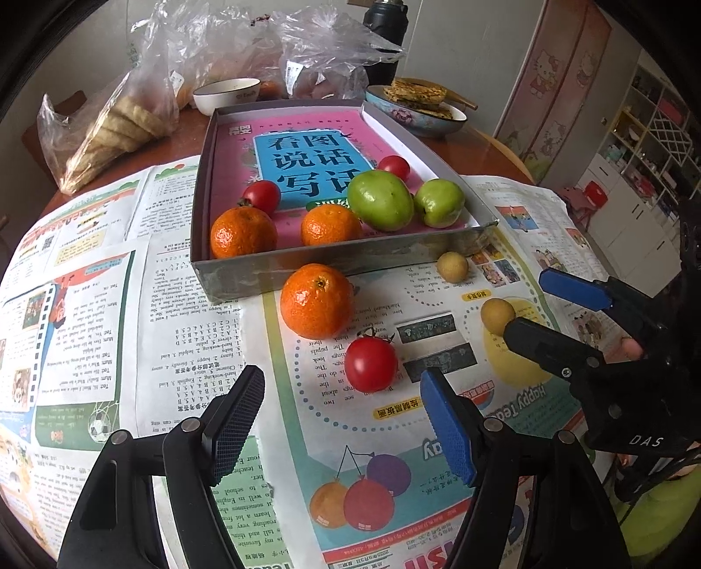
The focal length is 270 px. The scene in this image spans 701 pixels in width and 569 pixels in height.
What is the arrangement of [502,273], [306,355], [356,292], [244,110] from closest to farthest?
[306,355]
[356,292]
[502,273]
[244,110]

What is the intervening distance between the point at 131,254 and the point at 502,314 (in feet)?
0.958

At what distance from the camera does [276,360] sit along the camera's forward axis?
0.488 feet

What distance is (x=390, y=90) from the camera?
0.339 meters

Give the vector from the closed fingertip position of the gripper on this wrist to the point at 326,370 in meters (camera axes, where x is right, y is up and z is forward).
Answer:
(-0.010, -0.006, 0.019)

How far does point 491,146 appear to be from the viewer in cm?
44.6

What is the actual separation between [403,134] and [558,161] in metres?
2.422

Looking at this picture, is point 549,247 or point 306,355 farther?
point 549,247

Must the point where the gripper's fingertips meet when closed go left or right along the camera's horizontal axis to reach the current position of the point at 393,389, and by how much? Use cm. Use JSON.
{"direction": "right", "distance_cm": 2.8}

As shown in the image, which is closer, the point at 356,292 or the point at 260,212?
the point at 260,212

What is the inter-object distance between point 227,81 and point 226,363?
1.609 ft

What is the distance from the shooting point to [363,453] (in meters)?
0.125

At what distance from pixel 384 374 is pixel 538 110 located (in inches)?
81.64

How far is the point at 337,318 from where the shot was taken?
0.450 feet

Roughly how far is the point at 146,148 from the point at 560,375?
1.693ft

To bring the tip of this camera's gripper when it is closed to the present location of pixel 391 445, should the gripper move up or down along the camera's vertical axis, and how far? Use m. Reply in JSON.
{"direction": "down", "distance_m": 0.044}

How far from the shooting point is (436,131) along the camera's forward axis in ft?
1.162

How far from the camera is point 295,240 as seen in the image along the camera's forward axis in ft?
0.619

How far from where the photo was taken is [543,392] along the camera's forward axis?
154mm

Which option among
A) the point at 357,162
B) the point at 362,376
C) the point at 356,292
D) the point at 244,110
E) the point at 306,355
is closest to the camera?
the point at 362,376

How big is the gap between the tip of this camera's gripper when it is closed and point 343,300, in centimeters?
3.5

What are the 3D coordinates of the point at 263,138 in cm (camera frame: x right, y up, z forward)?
(-10.0, 19.7, 27.9)

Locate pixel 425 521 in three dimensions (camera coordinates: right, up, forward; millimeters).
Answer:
(43, -120, 104)

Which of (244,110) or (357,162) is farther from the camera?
(244,110)

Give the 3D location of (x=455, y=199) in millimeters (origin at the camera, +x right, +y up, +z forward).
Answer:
(87, 79, 190)

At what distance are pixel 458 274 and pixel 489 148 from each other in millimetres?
435

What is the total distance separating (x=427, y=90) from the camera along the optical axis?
363 millimetres
